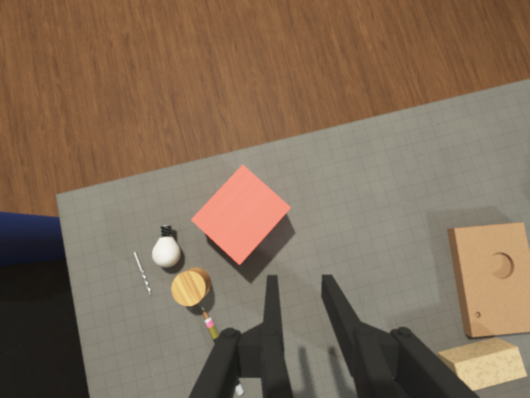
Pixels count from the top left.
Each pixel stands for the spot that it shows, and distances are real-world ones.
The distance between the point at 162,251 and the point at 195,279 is 48 mm.
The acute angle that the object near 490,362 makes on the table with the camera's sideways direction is 13°.
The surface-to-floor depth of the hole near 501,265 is 5 mm.
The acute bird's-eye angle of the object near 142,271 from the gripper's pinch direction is 67°.
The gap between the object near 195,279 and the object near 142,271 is 34 mm.
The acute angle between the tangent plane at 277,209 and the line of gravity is 90°.
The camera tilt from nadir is 7°.
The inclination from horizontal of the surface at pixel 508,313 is 0°.
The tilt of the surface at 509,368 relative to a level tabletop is 0°.
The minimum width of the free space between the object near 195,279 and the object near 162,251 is 14 mm.
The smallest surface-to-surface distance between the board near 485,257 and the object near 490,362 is 7 mm.
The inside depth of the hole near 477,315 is 3 mm.
